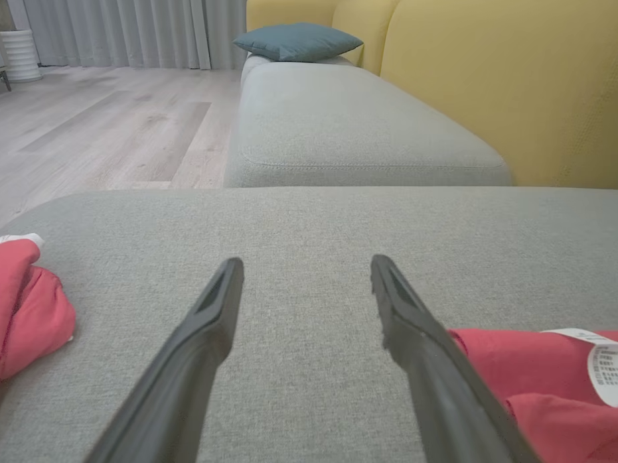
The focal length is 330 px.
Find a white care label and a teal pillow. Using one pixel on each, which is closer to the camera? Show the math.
White care label: at (616, 384), depth ≈ 15.7 cm
Teal pillow: at (292, 42), depth ≈ 146.3 cm
Depths: 15.7 < 146.3
Answer: white care label
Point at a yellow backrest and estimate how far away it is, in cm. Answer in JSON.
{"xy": [578, 70], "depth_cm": 53.3}
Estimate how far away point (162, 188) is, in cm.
117.0
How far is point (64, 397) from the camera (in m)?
0.175
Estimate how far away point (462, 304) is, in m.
0.237
